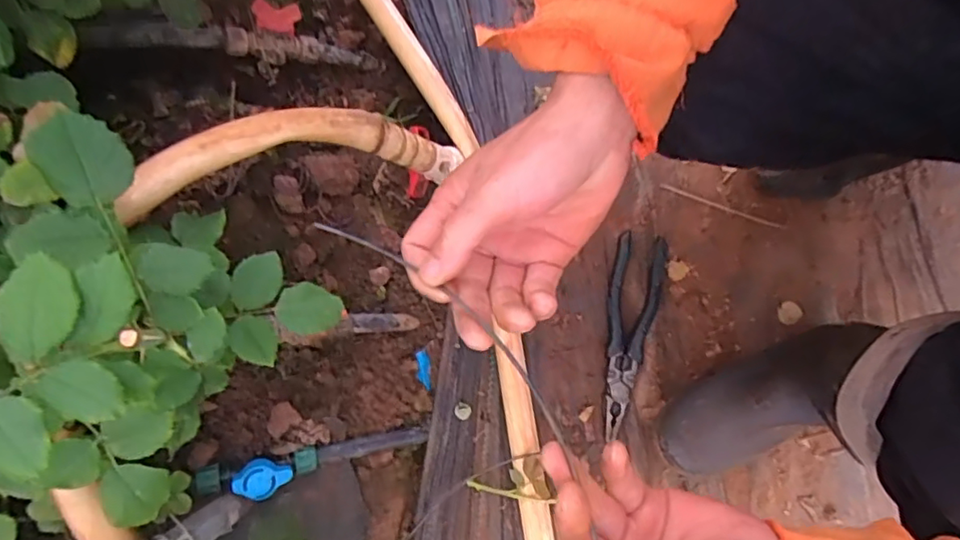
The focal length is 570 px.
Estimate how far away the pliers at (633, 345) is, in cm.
61.7
